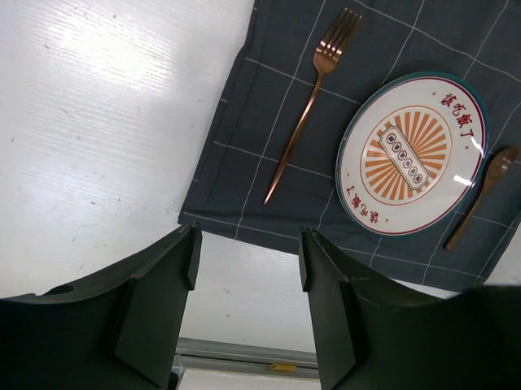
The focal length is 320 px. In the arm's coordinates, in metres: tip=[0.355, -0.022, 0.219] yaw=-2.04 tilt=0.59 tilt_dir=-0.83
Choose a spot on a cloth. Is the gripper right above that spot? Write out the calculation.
Cloth: at (402, 38)
Where the gripper would land: (210, 152)
Error right in the image ≈ 0.202 m
Error up in the image ≈ 0.116 m
Image right, in the arm's axes = (cos(yaw), sin(yaw)) = (cos(-2.04), sin(-2.04)) = (-0.452, -0.892)
Image up, in the arm's axes = (-sin(yaw), cos(yaw)) = (0.892, -0.452)
Move = error right × image right + error up × image up = 0.202 × (-0.452, -0.892) + 0.116 × (0.892, -0.452) = (0.012, -0.233) m
Goal = tip + move = (0.355, -0.022) + (0.012, -0.233) = (0.367, -0.255) m
Distance to move = √(0.012² + (-0.233)²) = 0.233 m
Lined up (within 0.02 m)? 0.233 ≥ 0.02, so no
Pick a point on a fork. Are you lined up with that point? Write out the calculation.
Fork: at (328, 52)
Where the gripper would land: (210, 152)
Error right in the image ≈ 0.122 m
Error up in the image ≈ 0.100 m
Image right, in the arm's axes = (cos(yaw), sin(yaw)) = (cos(-2.04), sin(-2.04)) = (-0.452, -0.892)
Image up, in the arm's axes = (-sin(yaw), cos(yaw)) = (0.892, -0.452)
Move = error right × image right + error up × image up = 0.122 × (-0.452, -0.892) + 0.100 × (0.892, -0.452) = (0.034, -0.154) m
Goal = tip + move = (0.355, -0.022) + (0.034, -0.154) = (0.389, -0.176) m
Distance to move = √(0.034² + (-0.154)²) = 0.158 m
Lined up (within 0.02 m)? 0.158 ≥ 0.02, so no
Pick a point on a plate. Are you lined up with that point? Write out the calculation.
Plate: at (411, 153)
Where the gripper would land: (210, 152)
Error right in the image ≈ 0.243 m
Error up in the image ≈ -0.009 m
Image right, in the arm's axes = (cos(yaw), sin(yaw)) = (cos(-2.04), sin(-2.04)) = (-0.452, -0.892)
Image up, in the arm's axes = (-sin(yaw), cos(yaw)) = (0.892, -0.452)
Move = error right × image right + error up × image up = 0.243 × (-0.452, -0.892) + (-0.009) × (0.892, -0.452) = (-0.118, -0.213) m
Goal = tip + move = (0.355, -0.022) + (-0.118, -0.213) = (0.237, -0.235) m
Distance to move = √((-0.118)² + (-0.213)²) = 0.244 m
Lined up (within 0.02 m)? 0.244 ≥ 0.02, so no
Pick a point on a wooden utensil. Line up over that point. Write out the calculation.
Wooden utensil: at (500, 164)
Where the gripper would land: (210, 152)
Error right in the image ≈ 0.380 m
Error up in the image ≈ -0.027 m
Image right, in the arm's axes = (cos(yaw), sin(yaw)) = (cos(-2.04), sin(-2.04)) = (-0.452, -0.892)
Image up, in the arm's axes = (-sin(yaw), cos(yaw)) = (0.892, -0.452)
Move = error right × image right + error up × image up = 0.380 × (-0.452, -0.892) + (-0.027) × (0.892, -0.452) = (-0.196, -0.327) m
Goal = tip + move = (0.355, -0.022) + (-0.196, -0.327) = (0.159, -0.349) m
Distance to move = √((-0.196)² + (-0.327)²) = 0.381 m
Lined up to begin with (within 0.02 m)? 0.381 ≥ 0.02, so no
